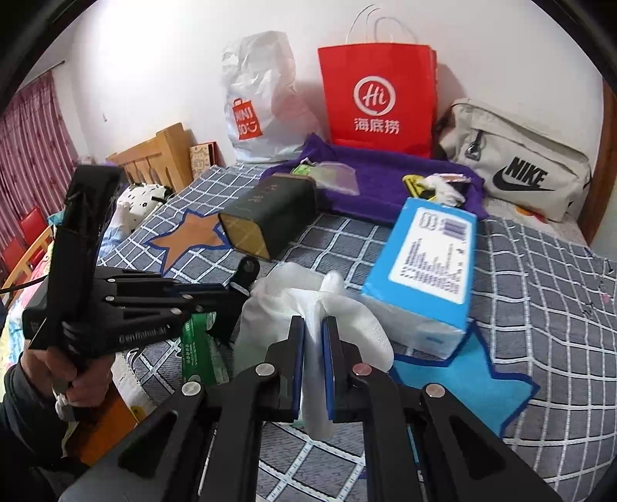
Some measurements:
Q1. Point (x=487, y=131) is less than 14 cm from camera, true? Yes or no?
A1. no

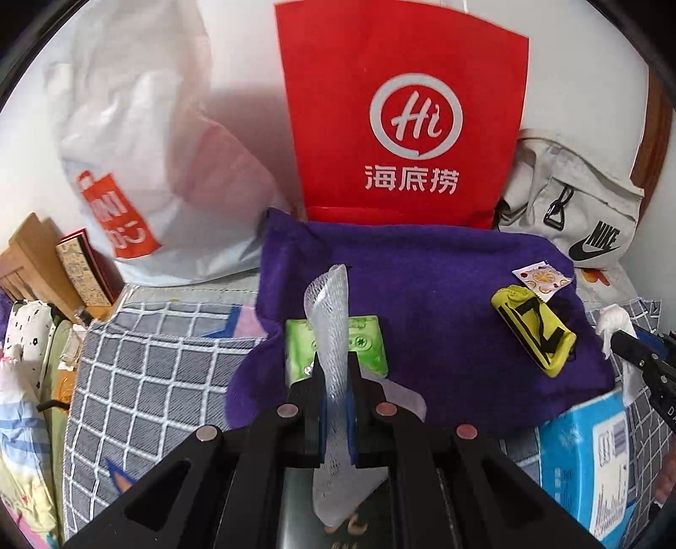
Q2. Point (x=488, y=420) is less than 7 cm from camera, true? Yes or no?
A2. no

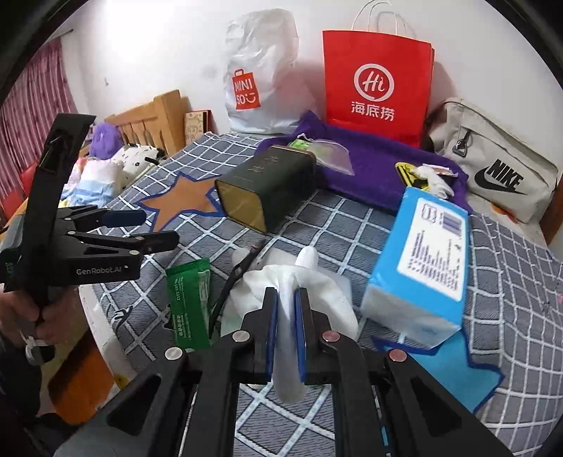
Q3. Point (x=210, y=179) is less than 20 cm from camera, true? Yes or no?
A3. no

